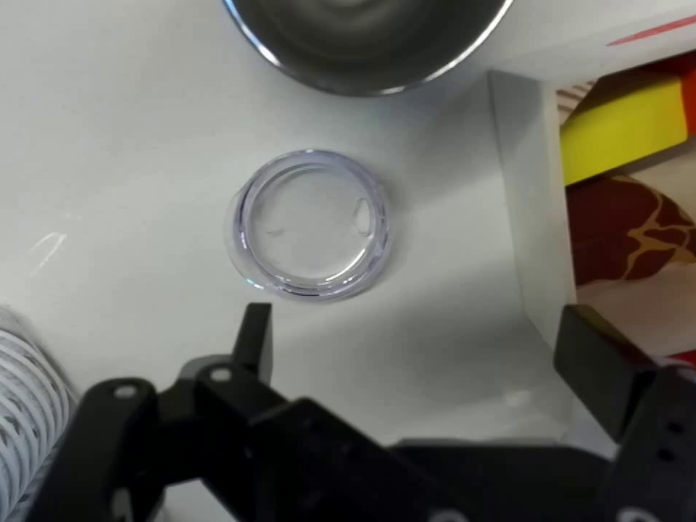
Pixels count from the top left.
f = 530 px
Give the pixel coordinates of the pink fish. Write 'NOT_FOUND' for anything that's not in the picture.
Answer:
NOT_FOUND
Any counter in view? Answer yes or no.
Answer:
Yes.
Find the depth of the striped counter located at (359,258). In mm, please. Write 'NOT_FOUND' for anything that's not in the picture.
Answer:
NOT_FOUND
